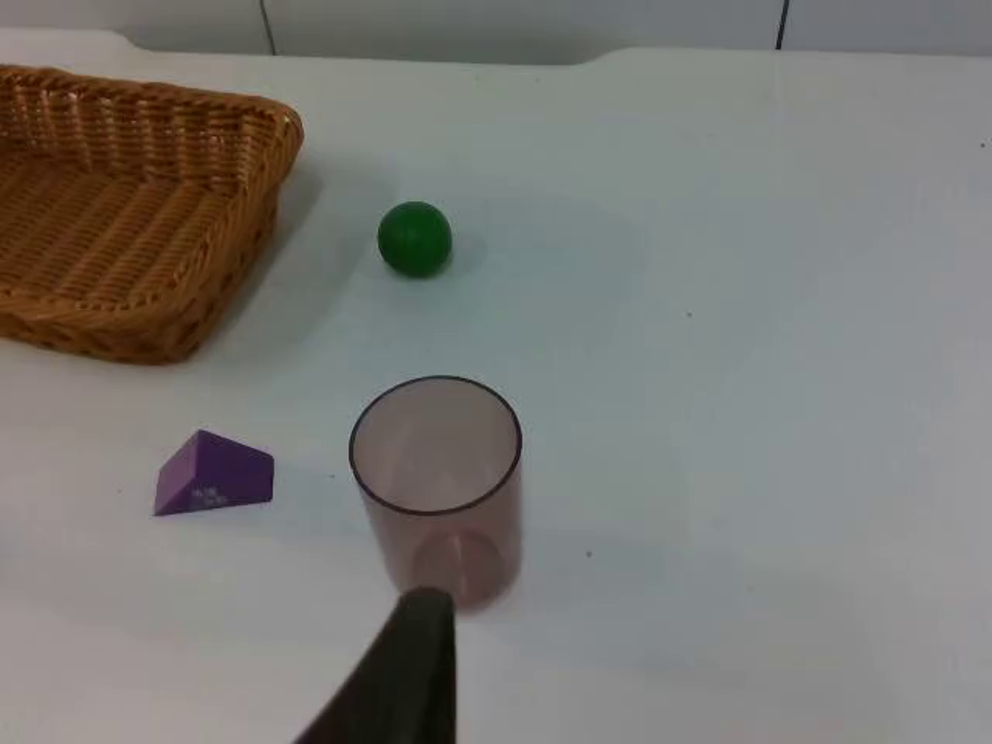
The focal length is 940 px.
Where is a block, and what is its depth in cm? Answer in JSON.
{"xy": [211, 473], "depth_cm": 45.5}
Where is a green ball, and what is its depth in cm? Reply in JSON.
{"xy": [414, 239], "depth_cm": 55.4}
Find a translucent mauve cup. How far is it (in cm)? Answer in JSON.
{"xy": [437, 489], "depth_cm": 43.6}
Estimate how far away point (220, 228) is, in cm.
51.2
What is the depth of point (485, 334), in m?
0.544
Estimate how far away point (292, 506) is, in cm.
47.2
